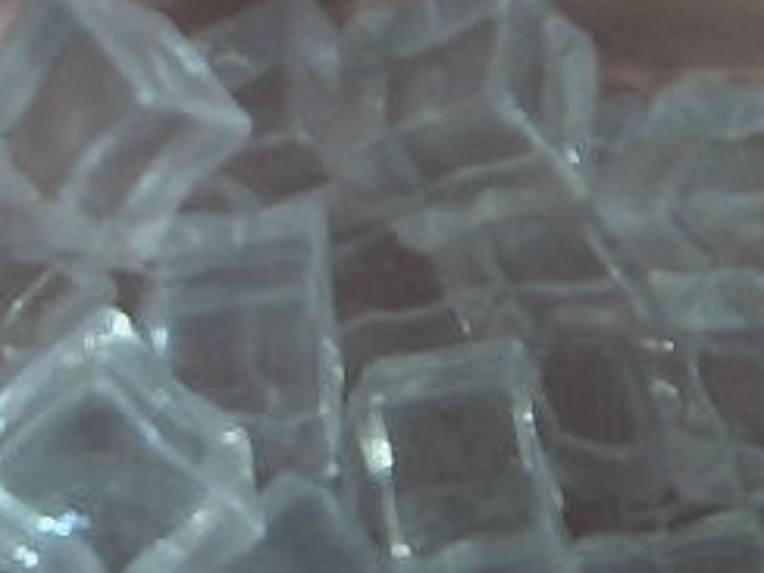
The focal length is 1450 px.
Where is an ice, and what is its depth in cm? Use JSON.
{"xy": [101, 486], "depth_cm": 15.6}
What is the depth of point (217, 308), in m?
0.156
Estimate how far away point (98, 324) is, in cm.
16.0
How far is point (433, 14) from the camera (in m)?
0.154
